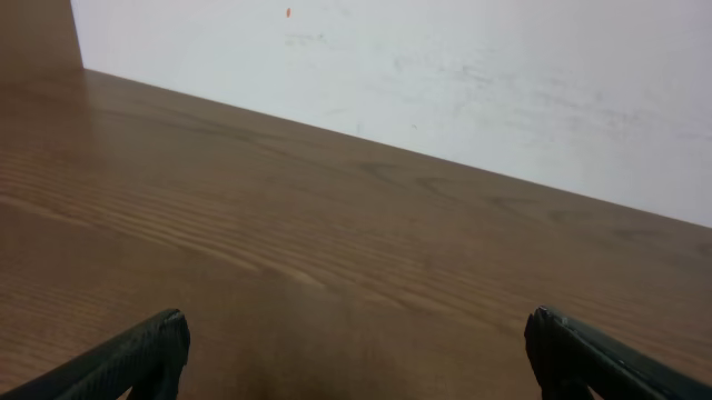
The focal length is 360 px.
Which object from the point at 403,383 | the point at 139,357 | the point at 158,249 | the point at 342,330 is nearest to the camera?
the point at 139,357

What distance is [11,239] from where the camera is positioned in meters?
0.29

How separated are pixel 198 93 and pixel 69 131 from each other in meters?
0.21

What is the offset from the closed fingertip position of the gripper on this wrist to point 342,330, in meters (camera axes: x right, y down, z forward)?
(-0.012, 0.070, 0.193)

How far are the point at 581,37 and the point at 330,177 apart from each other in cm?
39.9

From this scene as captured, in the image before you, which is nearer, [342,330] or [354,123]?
[342,330]

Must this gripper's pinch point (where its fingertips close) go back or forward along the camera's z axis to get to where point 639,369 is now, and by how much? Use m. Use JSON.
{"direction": "back", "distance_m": 0.031}

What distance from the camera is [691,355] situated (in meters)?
0.35

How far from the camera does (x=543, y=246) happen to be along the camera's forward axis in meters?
0.46

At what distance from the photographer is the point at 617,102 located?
1.756 ft

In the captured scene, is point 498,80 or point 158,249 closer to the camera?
point 158,249

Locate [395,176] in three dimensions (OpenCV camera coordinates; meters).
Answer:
(0.054, -0.036, 0.532)

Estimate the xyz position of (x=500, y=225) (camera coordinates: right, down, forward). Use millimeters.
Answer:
(187, 32, 479)

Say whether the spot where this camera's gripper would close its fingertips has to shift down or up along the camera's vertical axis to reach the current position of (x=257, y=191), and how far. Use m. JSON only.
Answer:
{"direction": "up", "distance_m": 0.044}

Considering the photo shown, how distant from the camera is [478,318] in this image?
0.33 meters

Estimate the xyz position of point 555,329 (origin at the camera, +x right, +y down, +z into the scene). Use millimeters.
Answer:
(46, 30, 83)

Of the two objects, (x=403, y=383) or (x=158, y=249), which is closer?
(x=403, y=383)

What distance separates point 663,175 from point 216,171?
68.4cm

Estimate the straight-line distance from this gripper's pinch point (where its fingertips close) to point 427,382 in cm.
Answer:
20.5

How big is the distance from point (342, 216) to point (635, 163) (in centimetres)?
50.0

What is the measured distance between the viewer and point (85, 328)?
0.24 m

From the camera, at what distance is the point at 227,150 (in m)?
0.49

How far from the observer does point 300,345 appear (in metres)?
0.27

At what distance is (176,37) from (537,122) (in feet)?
1.93

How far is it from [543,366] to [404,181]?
440 millimetres

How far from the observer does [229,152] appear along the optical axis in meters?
0.49

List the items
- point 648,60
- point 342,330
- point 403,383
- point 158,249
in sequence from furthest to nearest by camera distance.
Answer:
point 648,60
point 158,249
point 342,330
point 403,383
